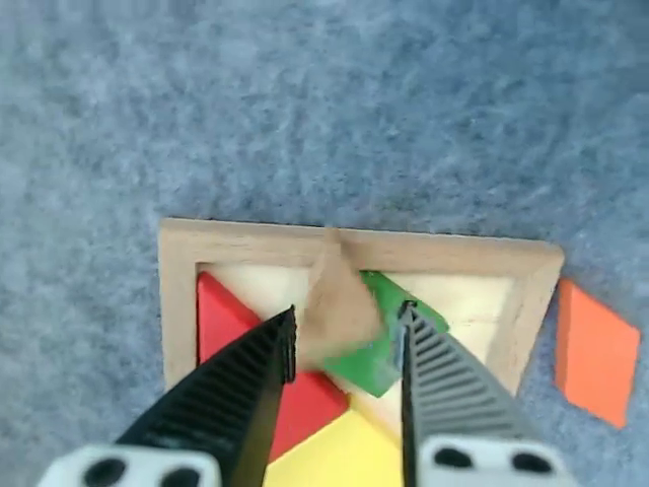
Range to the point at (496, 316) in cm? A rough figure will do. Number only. 16
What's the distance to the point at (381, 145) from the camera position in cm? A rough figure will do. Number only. 13
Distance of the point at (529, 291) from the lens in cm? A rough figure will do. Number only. 15
